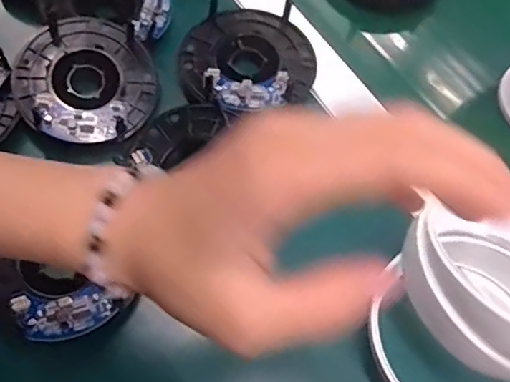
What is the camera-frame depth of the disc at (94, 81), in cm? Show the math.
Edges: (11, 83), (159, 83)
Real span across the view ≈ 10.8 cm
Span in pixels = 159 - 11 = 148 px
Focal length ≈ 560 px
Distance = focal length * real span / span in pixels = 560 * 10.8 / 148 = 40.9 cm
